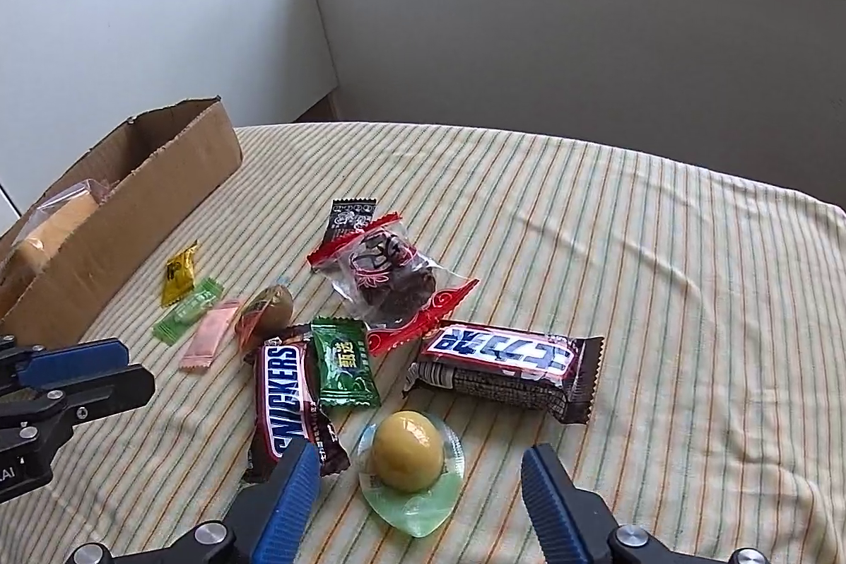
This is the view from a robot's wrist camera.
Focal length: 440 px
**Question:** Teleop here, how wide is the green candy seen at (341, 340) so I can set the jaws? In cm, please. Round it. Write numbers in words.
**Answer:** two centimetres

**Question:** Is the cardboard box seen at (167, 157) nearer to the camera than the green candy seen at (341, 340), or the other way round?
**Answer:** the green candy

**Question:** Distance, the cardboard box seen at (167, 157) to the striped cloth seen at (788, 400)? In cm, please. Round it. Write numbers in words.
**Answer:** forty centimetres

